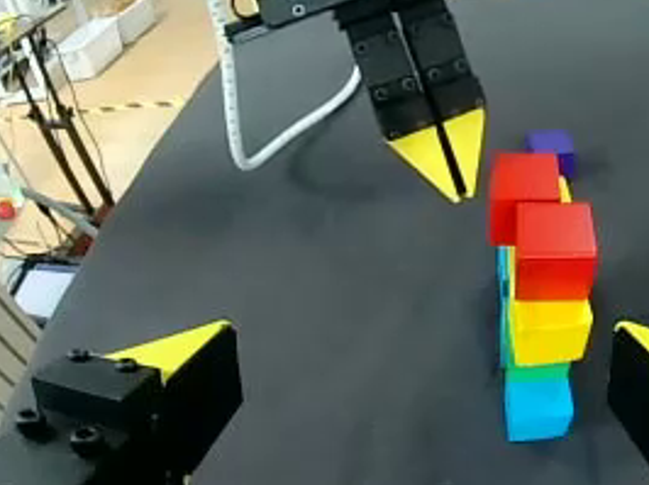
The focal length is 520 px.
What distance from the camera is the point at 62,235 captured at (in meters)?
1.667

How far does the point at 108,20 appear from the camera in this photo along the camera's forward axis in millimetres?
2919

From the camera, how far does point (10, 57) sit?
1174mm

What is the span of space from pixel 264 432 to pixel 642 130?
0.380 m

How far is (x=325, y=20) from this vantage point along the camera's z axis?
0.655 meters

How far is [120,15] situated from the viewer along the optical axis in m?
2.947

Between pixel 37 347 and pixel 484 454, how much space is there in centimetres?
33.0

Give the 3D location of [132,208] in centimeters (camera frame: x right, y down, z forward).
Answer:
(-17.9, -2.5, 45.8)

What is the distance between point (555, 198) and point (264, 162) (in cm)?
30.6

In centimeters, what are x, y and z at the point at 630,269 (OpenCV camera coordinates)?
(19.3, 2.3, 29.0)

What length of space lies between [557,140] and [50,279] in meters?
1.010

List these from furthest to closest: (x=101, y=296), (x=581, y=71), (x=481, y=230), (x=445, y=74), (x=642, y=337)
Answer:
(x=581, y=71) > (x=101, y=296) > (x=481, y=230) > (x=445, y=74) > (x=642, y=337)

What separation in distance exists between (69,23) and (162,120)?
2.401 metres

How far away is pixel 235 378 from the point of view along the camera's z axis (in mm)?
116

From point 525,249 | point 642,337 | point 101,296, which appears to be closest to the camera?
point 642,337

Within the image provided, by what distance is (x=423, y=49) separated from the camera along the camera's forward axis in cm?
20.2

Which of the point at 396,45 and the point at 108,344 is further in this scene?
the point at 108,344

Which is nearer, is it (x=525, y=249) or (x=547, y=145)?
(x=525, y=249)

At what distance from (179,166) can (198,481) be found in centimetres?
30.8

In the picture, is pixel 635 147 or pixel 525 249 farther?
pixel 635 147

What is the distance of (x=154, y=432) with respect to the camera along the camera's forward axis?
0.079 m

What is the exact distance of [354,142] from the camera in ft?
1.482

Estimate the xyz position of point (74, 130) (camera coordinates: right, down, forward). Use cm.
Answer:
(-79.5, -30.5, 145.5)
